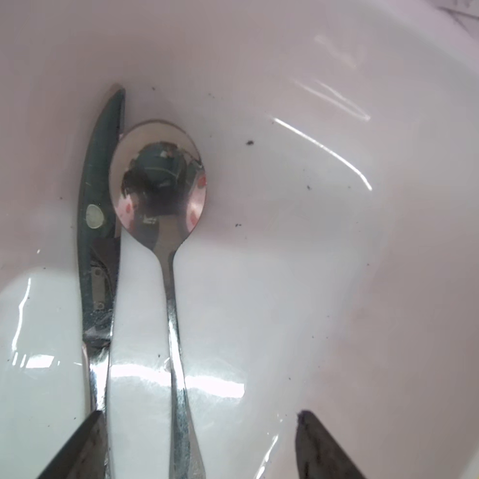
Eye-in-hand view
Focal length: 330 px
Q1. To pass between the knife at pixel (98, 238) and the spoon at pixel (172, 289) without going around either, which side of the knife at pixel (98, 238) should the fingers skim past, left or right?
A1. Right.

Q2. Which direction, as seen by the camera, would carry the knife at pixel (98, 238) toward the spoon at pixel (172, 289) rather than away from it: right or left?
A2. Right.

